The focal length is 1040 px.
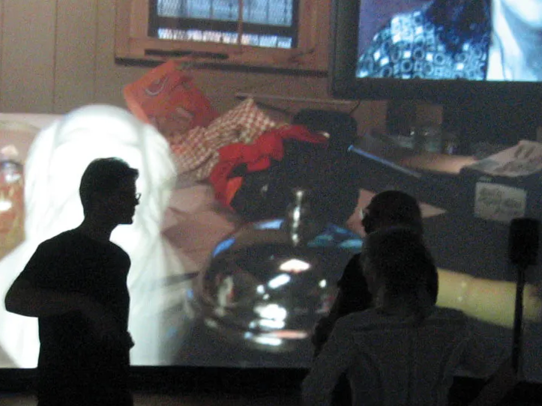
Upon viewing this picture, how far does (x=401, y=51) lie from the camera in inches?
266

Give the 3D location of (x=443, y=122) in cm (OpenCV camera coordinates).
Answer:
(112, -52, 678)

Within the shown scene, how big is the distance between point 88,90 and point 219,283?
150 centimetres

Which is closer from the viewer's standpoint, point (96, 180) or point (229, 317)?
point (96, 180)

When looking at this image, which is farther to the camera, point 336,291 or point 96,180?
point 336,291

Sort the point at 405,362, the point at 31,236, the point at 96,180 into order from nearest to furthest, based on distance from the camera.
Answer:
the point at 405,362 → the point at 96,180 → the point at 31,236

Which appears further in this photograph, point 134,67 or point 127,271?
point 134,67

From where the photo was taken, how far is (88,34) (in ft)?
21.6

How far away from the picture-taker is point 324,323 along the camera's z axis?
287cm

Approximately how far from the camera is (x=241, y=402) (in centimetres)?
667

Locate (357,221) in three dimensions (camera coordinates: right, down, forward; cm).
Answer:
(57, 12, 688)

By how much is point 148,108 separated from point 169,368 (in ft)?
5.66

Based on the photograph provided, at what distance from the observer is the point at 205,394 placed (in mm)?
6831

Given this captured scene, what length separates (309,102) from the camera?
690 centimetres

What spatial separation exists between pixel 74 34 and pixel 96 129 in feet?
2.01

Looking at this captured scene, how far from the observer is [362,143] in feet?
22.6

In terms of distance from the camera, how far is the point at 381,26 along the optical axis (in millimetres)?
6764

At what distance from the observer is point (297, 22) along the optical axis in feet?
22.5

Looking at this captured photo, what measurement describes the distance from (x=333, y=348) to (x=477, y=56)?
484cm

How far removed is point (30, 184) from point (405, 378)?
15.5ft

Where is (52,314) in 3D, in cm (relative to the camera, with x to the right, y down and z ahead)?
(-52, 27, 249)

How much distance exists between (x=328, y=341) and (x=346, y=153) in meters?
4.78

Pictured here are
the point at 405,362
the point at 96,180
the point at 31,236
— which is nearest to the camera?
the point at 405,362
